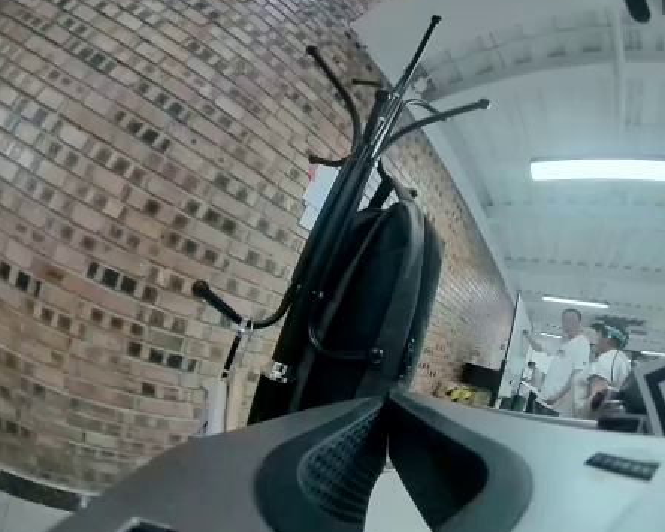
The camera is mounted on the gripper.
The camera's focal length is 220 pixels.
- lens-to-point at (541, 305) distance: 2.715 metres.
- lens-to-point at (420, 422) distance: 0.069 metres.
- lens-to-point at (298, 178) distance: 0.895 metres.
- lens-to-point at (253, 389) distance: 0.801 metres.
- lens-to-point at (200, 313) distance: 0.713 metres.
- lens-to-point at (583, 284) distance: 2.133 metres.
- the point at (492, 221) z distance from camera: 2.385 metres.
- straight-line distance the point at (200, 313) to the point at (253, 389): 0.351 metres.
